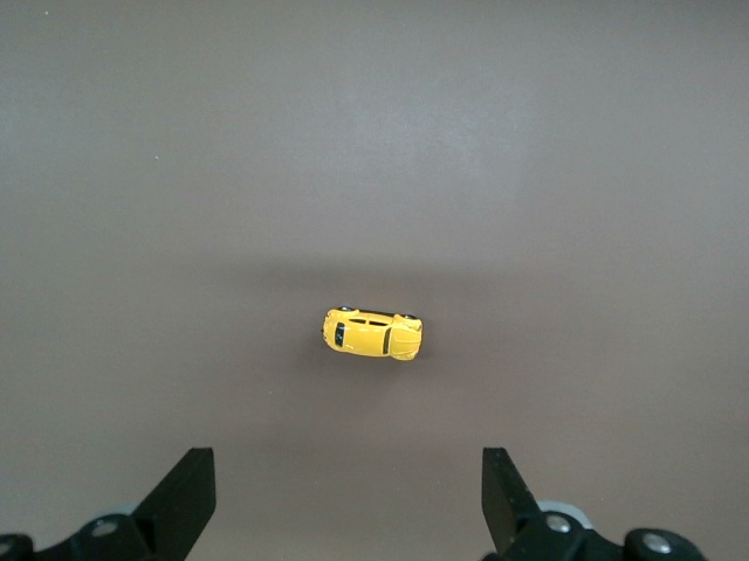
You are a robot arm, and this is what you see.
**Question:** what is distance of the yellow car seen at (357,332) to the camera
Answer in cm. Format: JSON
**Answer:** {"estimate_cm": 46.6}

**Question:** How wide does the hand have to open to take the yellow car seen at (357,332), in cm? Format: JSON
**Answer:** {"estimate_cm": 4.8}

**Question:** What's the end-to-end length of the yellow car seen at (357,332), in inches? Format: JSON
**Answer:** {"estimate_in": 4.0}

